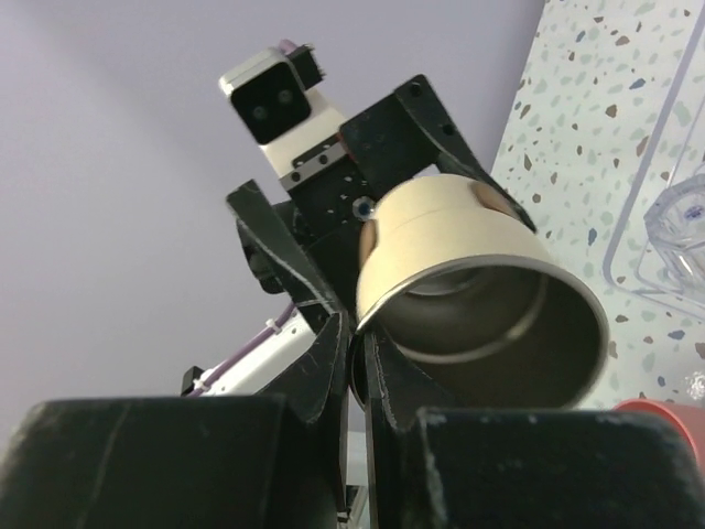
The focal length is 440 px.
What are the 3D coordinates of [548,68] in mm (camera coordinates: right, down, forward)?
(285, -308, 654)

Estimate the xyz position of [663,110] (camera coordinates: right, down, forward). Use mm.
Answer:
(333, -177, 472)

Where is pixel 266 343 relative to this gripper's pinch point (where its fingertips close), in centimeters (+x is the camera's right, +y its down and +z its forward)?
(-8.9, 5.1, 26.4)

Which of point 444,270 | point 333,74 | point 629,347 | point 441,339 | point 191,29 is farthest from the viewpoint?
point 333,74

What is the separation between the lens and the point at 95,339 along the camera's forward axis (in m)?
0.693

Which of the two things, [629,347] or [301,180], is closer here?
[301,180]

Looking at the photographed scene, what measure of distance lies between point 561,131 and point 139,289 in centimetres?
68.0

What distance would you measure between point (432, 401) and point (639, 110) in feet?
1.962

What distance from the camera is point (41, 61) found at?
55.5cm

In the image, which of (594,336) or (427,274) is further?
(594,336)

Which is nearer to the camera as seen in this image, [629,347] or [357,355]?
[357,355]

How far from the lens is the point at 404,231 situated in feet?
0.450

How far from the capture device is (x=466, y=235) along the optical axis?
12.2 centimetres

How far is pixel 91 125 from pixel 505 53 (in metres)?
0.651

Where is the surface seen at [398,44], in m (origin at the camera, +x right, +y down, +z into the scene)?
(0.058, -0.354, 0.673)

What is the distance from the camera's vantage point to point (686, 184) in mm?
324

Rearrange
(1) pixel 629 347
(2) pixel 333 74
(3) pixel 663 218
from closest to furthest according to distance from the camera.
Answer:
(3) pixel 663 218 < (1) pixel 629 347 < (2) pixel 333 74

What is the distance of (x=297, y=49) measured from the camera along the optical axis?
248mm

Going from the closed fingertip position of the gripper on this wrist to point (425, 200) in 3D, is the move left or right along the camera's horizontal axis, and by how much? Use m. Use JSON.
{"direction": "right", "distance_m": 0.024}

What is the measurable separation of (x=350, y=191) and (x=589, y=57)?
499 millimetres

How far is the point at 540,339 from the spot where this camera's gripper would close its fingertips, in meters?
0.067

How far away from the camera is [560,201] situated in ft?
1.947

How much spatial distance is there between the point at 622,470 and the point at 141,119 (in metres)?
0.704

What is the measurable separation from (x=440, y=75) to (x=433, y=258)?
68.1 centimetres

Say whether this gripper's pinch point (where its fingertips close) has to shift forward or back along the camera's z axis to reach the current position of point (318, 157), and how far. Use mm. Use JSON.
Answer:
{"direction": "forward", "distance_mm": 117}

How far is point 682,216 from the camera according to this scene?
0.317 m

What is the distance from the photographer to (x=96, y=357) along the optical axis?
0.703 m
